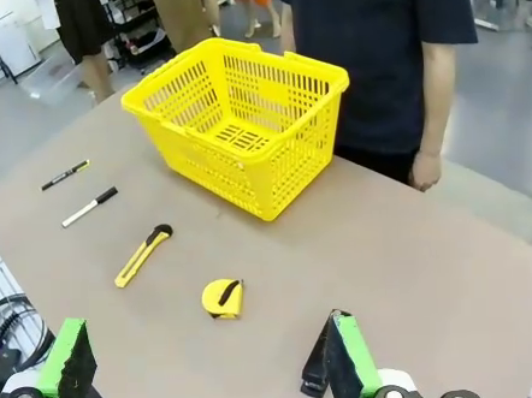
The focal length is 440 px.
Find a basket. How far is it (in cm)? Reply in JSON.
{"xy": [241, 119], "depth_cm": 95.0}
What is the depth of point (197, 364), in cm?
59.5
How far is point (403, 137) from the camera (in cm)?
87.6
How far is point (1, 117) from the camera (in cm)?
338.7
